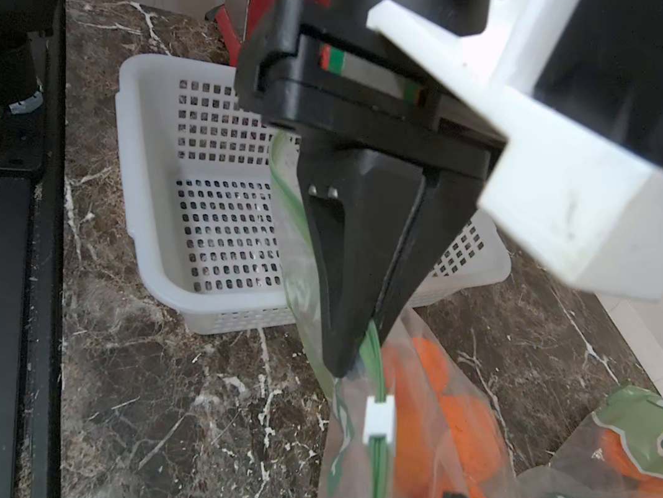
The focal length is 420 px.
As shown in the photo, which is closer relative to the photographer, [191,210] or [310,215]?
[310,215]

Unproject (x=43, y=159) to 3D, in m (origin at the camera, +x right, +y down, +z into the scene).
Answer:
(-0.264, -0.075, 0.431)

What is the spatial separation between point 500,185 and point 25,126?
495 mm

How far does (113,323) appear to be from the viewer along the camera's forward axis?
364 millimetres

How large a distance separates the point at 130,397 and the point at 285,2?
31.3cm

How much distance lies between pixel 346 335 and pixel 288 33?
0.09 metres

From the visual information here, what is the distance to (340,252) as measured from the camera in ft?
0.51

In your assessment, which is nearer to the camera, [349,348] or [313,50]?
[313,50]

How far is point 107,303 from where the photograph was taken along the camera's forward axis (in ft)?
1.22

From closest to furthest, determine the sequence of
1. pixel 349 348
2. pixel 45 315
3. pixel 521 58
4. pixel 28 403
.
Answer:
1. pixel 521 58
2. pixel 349 348
3. pixel 28 403
4. pixel 45 315

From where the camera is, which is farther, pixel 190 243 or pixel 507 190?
pixel 190 243

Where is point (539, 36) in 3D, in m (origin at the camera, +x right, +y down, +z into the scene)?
(0.035, -0.033, 0.069)

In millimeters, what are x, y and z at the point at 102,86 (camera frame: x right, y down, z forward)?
(-258, -172, 530)

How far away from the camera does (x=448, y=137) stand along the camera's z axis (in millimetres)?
124

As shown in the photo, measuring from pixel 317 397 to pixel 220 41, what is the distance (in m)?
0.53

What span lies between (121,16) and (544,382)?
2.346ft

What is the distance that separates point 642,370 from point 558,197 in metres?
0.69

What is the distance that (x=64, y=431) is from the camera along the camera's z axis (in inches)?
12.11

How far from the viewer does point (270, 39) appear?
0.11 meters

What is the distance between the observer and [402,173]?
11.9 centimetres

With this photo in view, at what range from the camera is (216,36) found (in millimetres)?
680

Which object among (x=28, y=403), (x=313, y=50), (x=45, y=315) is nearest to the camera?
(x=313, y=50)

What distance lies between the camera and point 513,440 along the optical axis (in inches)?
16.35
